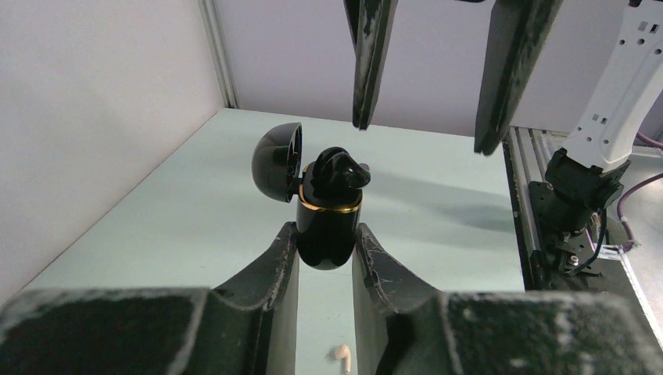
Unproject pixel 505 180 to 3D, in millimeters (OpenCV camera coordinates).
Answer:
(333, -14, 649)

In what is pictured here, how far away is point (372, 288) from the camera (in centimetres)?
8.4

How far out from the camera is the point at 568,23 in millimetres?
632

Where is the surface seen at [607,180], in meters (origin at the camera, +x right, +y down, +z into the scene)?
(0.364, -0.010, 0.442)

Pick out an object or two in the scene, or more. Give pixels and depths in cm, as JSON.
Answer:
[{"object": "black charging case", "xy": [330, 223], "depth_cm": 11.6}, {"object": "black earbud", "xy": [338, 167], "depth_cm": 11.4}]

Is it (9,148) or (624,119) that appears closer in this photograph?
(624,119)

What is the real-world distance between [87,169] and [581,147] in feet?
2.504

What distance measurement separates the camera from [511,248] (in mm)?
528

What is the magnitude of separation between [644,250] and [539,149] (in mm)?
273

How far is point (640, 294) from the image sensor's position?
45.6 cm

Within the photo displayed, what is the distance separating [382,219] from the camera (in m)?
0.580

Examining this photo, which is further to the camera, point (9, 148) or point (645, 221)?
point (645, 221)

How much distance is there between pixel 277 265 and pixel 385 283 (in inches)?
1.27

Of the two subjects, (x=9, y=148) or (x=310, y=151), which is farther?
(x=310, y=151)

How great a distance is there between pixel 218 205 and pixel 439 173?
43.2 centimetres

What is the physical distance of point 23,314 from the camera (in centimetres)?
3.5

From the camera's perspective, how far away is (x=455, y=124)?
825 millimetres

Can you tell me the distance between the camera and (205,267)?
0.515 m
